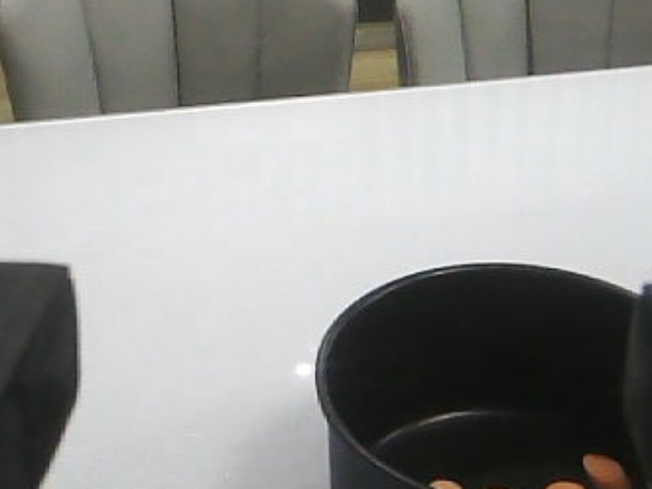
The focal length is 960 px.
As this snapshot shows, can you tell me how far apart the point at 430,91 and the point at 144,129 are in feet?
0.951

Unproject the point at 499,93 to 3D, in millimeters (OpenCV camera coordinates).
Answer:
(176, -152, 966)

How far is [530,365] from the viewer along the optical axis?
0.500m

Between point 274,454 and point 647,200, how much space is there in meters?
0.392

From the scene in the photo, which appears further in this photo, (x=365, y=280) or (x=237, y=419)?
(x=365, y=280)

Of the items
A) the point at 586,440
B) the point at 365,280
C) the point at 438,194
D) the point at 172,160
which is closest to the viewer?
the point at 586,440

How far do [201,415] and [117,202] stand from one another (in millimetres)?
277

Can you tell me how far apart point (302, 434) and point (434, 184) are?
0.315m

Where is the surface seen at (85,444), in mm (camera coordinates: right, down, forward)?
(-123, 101, 521)

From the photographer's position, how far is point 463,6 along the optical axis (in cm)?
142.3

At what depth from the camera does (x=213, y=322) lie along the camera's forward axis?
61.6cm

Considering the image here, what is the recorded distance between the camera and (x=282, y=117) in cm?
91.8

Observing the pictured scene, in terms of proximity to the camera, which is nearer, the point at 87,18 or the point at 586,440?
the point at 586,440

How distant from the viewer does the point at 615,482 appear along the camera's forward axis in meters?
0.470

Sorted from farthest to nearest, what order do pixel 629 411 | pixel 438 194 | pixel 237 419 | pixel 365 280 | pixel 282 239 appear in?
1. pixel 438 194
2. pixel 282 239
3. pixel 365 280
4. pixel 237 419
5. pixel 629 411

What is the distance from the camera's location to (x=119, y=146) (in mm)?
863

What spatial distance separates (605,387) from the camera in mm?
474

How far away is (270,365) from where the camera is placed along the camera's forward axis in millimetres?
572

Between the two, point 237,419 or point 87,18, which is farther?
point 87,18

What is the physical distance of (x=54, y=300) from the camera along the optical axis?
0.103 m

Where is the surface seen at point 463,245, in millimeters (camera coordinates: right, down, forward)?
(99, 1, 695)

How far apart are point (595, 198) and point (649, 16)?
0.784m

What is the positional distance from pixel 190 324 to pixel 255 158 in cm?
25.4
